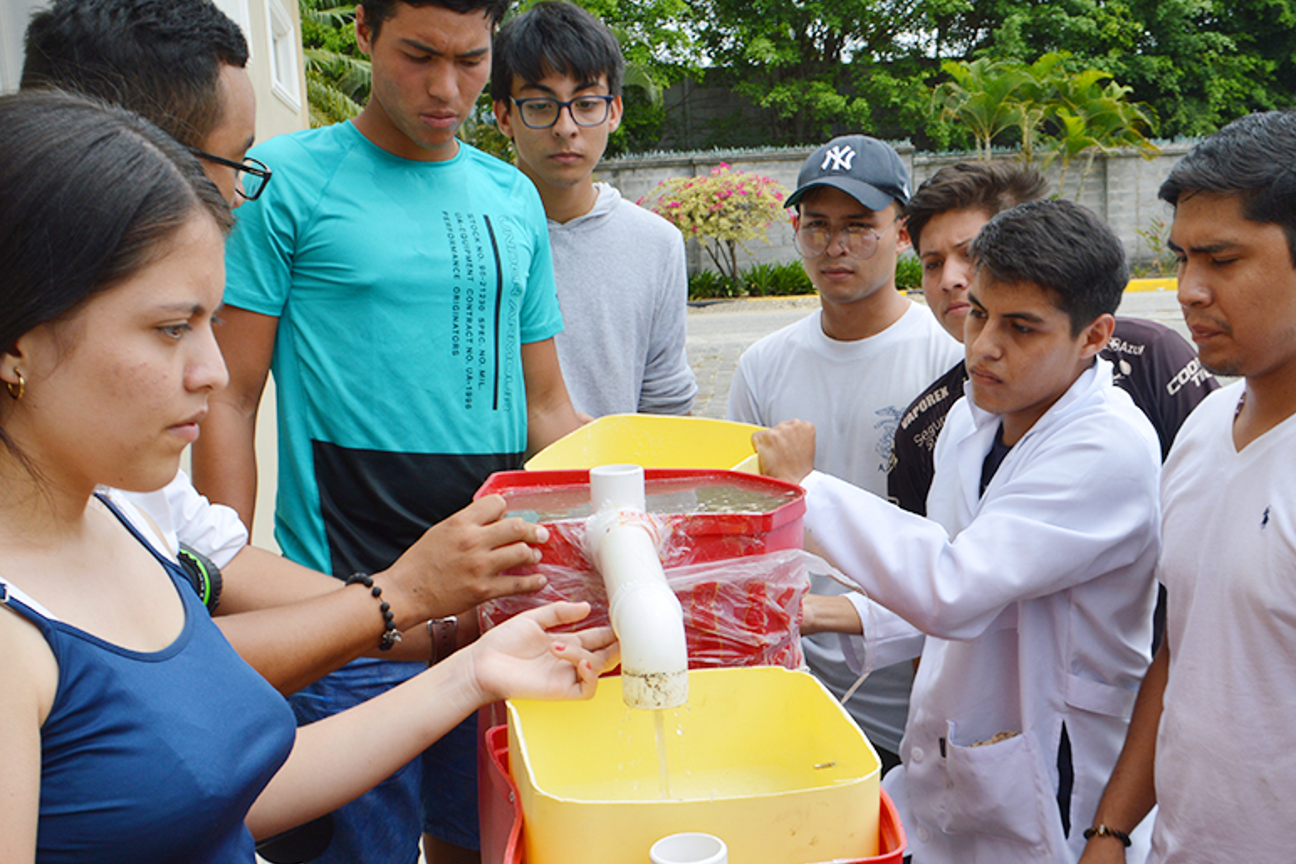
Prompt: the depth at the red bucket at <690, 556>?
Response: roughly 112.4 cm

